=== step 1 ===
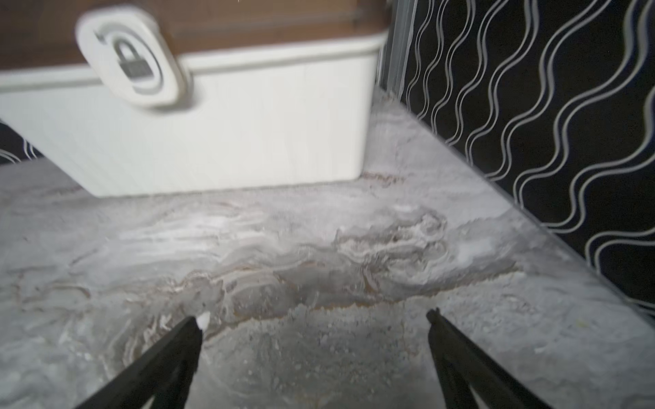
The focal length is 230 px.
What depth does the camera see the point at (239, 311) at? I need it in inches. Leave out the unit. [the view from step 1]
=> 6.9
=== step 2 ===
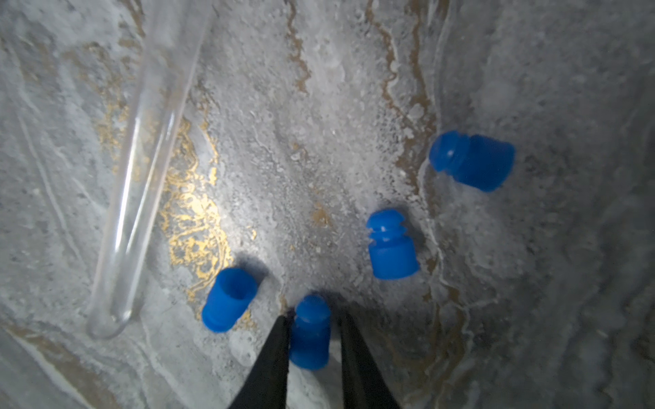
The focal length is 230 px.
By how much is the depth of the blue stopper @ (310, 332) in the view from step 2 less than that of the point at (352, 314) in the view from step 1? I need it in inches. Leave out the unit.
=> 3.3
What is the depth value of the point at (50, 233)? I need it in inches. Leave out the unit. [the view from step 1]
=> 9.7
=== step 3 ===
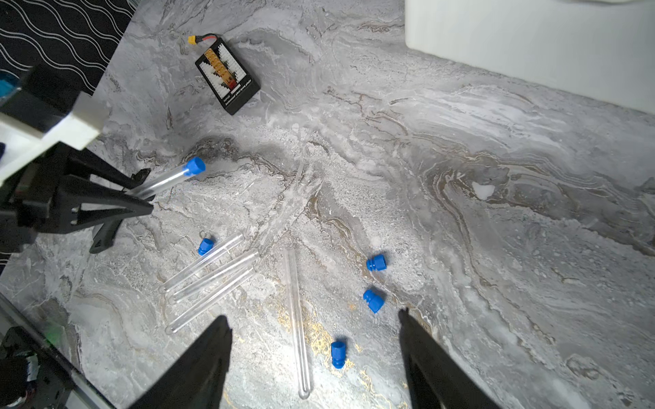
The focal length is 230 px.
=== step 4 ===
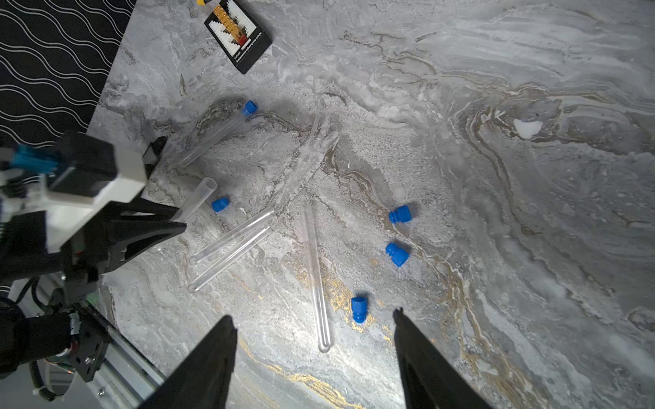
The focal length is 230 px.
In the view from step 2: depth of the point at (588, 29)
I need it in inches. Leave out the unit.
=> 3.0
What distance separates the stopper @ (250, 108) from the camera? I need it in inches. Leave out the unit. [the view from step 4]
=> 13.6
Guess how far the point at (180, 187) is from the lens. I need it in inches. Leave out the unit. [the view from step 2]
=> 3.5
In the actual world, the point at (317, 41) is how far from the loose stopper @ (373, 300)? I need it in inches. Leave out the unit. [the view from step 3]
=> 14.8
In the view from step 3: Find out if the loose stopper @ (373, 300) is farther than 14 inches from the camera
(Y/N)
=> N
